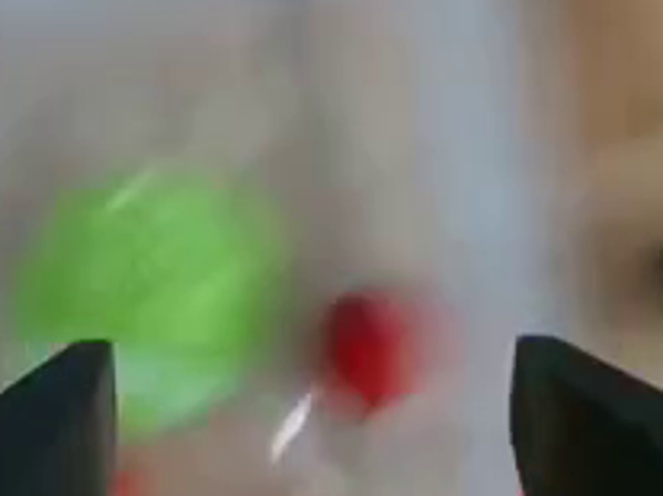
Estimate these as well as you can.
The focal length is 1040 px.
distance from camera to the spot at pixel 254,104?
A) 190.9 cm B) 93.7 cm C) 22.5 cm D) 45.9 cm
C
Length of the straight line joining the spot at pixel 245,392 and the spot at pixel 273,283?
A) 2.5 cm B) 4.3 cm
A
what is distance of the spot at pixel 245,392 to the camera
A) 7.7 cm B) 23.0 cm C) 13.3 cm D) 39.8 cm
B
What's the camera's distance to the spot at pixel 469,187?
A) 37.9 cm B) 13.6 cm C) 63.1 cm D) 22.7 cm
D
